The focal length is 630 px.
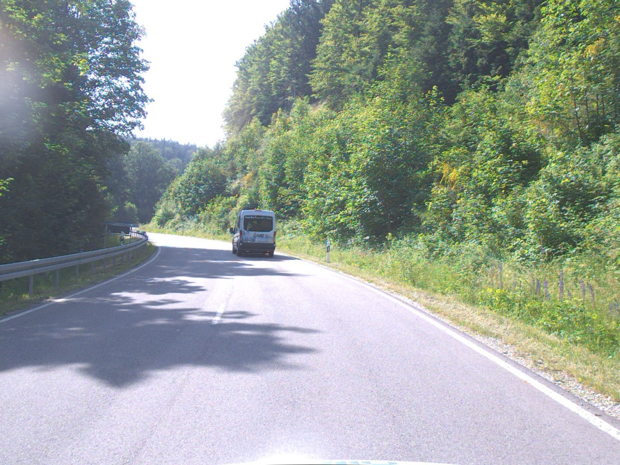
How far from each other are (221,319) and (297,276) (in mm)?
9751

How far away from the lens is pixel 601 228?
1599cm

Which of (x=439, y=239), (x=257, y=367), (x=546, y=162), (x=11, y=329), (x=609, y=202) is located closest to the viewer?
(x=257, y=367)

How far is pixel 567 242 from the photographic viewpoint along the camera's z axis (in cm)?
1616

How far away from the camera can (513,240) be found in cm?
1760

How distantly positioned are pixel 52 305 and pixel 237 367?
23.7 feet

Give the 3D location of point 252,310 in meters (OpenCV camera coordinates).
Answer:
(-1.11, 1.41, 11.98)

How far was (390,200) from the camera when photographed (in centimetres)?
3574

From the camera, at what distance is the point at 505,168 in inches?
896

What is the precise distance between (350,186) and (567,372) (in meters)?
29.3

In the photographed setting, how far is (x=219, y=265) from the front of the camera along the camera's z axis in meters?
26.2

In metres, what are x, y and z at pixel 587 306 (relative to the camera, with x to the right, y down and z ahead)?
(4.68, 1.19, 10.54)

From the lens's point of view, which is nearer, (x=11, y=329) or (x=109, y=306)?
(x=11, y=329)

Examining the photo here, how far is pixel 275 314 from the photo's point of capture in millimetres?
11438

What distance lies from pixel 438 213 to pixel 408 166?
29.0ft

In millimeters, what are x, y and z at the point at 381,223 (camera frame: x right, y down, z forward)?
(3909, -472, 34150)

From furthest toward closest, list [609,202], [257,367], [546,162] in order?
1. [546,162]
2. [609,202]
3. [257,367]

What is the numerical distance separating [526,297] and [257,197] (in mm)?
64531

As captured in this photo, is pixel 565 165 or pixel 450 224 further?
pixel 450 224

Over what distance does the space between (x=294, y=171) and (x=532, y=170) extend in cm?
3779

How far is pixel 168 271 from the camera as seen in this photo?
22812mm

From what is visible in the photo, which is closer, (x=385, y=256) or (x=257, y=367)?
(x=257, y=367)

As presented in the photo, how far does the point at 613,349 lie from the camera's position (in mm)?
9641
